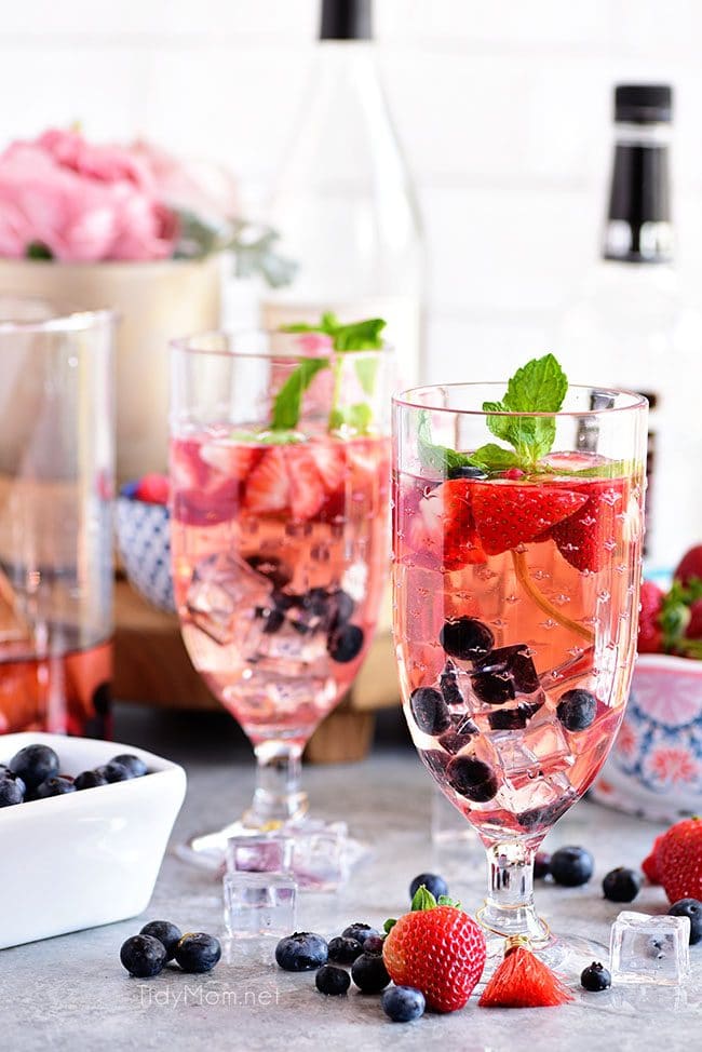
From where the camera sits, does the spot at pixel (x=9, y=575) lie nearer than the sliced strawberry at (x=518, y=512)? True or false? false
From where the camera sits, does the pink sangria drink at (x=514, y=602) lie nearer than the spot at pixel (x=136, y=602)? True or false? true
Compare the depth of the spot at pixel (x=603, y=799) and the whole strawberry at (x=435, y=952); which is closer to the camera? The whole strawberry at (x=435, y=952) is the nearer one.
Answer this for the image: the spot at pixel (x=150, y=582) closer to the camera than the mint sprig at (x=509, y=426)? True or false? false
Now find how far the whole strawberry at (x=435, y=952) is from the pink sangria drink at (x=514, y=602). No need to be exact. They're about 5 inches apart.
